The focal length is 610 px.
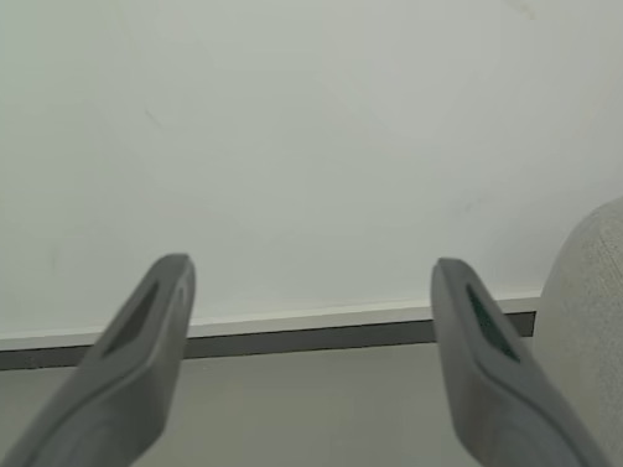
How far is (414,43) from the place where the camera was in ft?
2.103

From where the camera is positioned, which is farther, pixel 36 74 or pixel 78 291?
pixel 78 291

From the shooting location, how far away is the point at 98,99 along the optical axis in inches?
28.24

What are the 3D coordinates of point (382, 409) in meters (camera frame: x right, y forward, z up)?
(0.087, 0.753, -0.220)

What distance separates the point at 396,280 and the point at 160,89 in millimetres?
377

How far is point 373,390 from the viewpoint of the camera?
0.782 m

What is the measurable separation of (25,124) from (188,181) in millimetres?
211

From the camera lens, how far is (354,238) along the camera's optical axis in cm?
76.9

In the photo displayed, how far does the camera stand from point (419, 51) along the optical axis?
0.644m

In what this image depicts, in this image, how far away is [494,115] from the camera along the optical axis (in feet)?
2.193

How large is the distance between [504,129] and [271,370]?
0.450 m

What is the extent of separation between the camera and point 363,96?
2.220 ft

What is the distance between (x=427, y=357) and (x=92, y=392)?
77.2 cm

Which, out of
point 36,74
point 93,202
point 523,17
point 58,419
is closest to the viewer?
point 58,419

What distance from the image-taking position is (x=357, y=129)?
69.7 cm

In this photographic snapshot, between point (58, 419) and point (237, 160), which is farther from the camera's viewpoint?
point (237, 160)

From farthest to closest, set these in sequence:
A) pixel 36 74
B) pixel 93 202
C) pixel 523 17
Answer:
pixel 93 202
pixel 36 74
pixel 523 17

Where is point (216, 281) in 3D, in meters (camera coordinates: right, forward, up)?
(-0.131, 0.830, -0.066)

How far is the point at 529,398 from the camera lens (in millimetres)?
76

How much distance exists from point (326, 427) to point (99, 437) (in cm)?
70.0

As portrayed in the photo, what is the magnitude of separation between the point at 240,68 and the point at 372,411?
44.2 centimetres

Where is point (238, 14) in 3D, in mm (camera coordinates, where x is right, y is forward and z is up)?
(-79, 650, 235)
